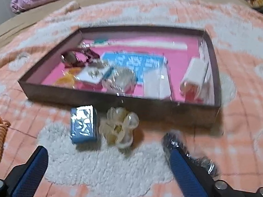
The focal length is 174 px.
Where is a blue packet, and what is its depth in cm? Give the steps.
Location: (83, 124)
Opposite edges: (70, 125), (97, 125)
Size in the image = 97 - 70 = 27 px
True size ~ 3.3 cm
Distance = focal length * true size / size in the image = 174 * 3.3 / 27 = 21.3 cm
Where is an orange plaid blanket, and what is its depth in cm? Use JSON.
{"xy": [252, 121], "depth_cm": 16.7}
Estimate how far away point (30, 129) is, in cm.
23.8
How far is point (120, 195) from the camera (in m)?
0.157
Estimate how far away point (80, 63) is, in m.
0.320
